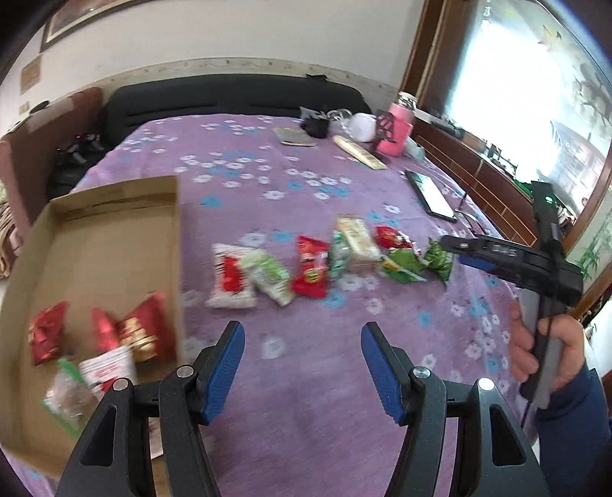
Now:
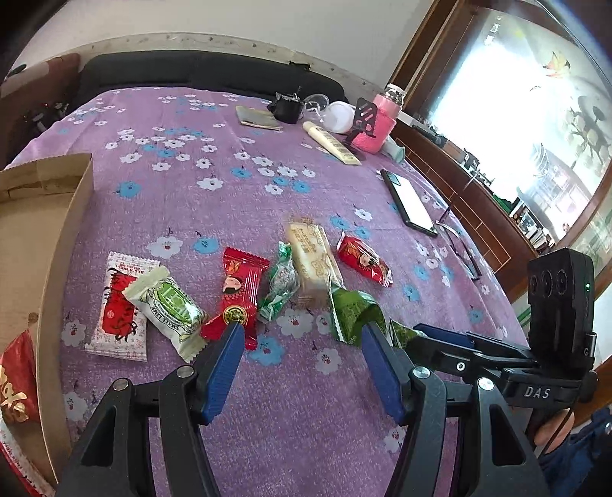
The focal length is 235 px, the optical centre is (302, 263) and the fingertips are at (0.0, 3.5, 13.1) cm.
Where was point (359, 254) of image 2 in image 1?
[392, 237]
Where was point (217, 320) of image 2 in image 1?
[301, 279]
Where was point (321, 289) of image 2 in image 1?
[366, 260]
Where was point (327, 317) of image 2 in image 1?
[372, 278]
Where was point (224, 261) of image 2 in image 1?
[298, 245]
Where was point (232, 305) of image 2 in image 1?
[309, 269]
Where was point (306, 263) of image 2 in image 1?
[354, 244]
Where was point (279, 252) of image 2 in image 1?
[334, 238]
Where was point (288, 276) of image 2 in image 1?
[342, 252]
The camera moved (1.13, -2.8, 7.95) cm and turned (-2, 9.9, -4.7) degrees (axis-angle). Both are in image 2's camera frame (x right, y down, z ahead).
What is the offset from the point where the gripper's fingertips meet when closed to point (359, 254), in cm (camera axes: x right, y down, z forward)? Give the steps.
In image 1: (392, 237)
Lens distortion: too large to triangulate
Depth ≈ 21.0 cm
Right of the camera = (x - centre x) · depth / focal length = (359 - 302) · 21.0 / 235 = 5.1 cm
Down from the camera = (y - centre y) · depth / focal length = (254 - 263) · 21.0 / 235 = -0.8 cm
From the fingertips = (right, down, depth) - fingertips = (5.1, -0.8, 21.0) - (0.0, 3.5, 13.1) = (5.1, -4.3, 7.9) cm
Would closing now pinch that exact spot? no
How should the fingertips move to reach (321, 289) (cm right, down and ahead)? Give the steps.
In image 1: (366, 260)
Lens distortion: small
Without the rotation = (366, 260) rotated by (2, -9.9, 4.7) degrees = (324, 255)
Shift in y = 255 - 289 = -34 px
Pixels from centre = 255 - 263 = -8 px
Depth = (focal length · move down - pixels from centre · move ahead) / shift = (235 · (-2.8) - (-8) · 7.95) / (-34) = (-658 - (-63.6)) / (-34) = -594.4 / (-34) = 17.5 cm
Right of the camera = (x - centre x) · depth / focal length = (321 - 302) · 17.5 / 235 = 1.4 cm
Down from the camera = (y - centre y) · depth / focal length = (289 - 263) · 17.5 / 235 = 1.9 cm
From the fingertips = (right, down, depth) - fingertips = (1.4, 1.9, 17.5) - (0.0, 3.5, 13.1) = (1.4, -1.6, 4.4) cm
Would closing now pinch that exact spot? no
